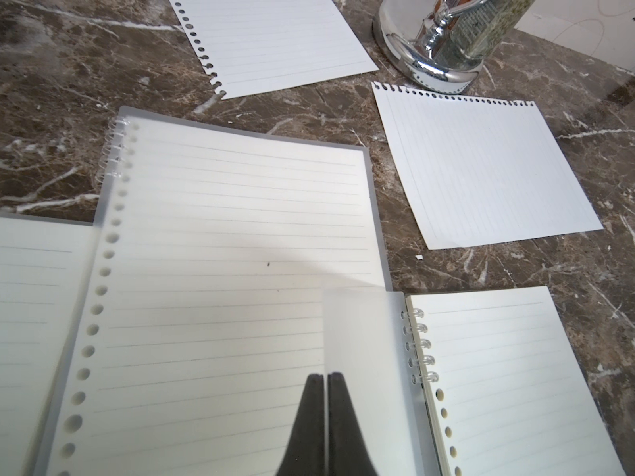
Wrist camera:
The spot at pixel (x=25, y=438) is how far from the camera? Approximately 12.1 centimeters
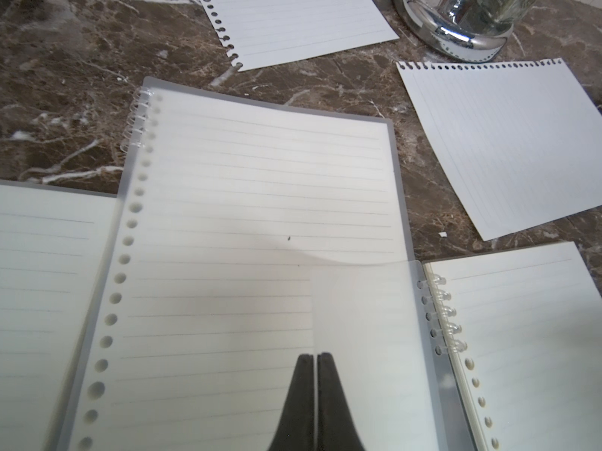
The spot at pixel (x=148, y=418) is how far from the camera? Approximately 12.2 centimeters
